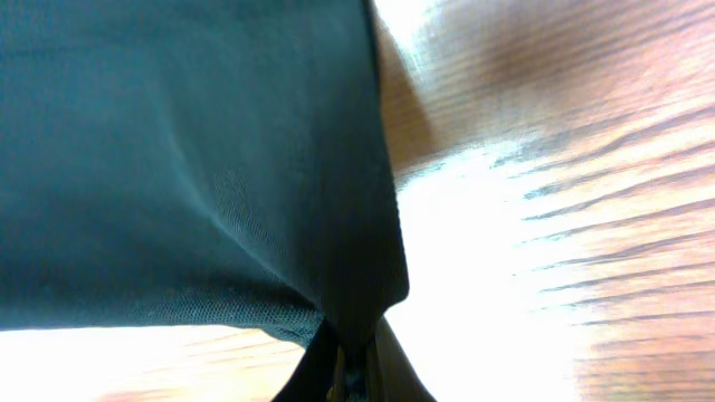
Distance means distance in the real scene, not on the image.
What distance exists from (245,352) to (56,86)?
140mm

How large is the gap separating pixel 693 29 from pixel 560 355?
0.115 metres

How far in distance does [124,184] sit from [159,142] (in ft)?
0.091

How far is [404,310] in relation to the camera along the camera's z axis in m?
0.147

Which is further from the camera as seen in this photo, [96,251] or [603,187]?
[96,251]

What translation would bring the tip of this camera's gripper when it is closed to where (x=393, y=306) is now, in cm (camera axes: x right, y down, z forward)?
(1.6, 0.8, 5.0)

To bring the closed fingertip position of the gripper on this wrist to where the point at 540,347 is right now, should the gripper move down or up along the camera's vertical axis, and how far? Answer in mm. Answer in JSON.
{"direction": "down", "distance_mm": 23}

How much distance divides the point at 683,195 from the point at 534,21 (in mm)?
66

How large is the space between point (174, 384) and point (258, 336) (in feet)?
0.287

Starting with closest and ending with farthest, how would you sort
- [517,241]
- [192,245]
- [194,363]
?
1. [517,241]
2. [192,245]
3. [194,363]

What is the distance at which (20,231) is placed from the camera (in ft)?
0.517

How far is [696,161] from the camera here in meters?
0.098

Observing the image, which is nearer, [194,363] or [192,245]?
[192,245]

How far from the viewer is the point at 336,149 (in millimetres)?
116

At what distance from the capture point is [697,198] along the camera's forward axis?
102 millimetres

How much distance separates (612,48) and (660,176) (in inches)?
1.58

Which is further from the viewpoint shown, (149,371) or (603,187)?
(149,371)

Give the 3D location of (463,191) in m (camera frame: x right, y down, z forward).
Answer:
(0.035, -0.003, 0.117)

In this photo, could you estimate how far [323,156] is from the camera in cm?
11.8

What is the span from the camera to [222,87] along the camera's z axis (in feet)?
0.364

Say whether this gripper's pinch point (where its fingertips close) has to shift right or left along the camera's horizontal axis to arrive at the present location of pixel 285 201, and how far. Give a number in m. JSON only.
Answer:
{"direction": "left", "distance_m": 0.024}

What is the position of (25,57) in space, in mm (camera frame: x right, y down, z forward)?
(-106, -46, 116)

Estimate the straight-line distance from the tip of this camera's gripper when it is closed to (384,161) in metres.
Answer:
0.052

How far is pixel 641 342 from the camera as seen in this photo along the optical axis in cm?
12.9

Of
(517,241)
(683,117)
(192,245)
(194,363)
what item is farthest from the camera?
(194,363)

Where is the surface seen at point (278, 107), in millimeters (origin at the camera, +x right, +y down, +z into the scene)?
(-23, -28, 112)

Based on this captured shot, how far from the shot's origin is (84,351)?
223 millimetres
